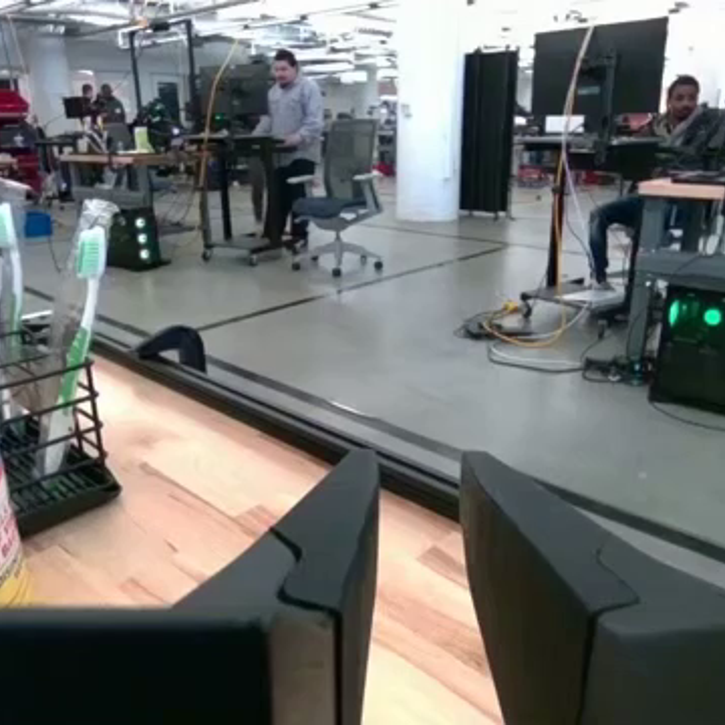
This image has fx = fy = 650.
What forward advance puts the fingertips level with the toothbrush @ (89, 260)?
Roughly 29.2 centimeters.
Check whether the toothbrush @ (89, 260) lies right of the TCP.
No.
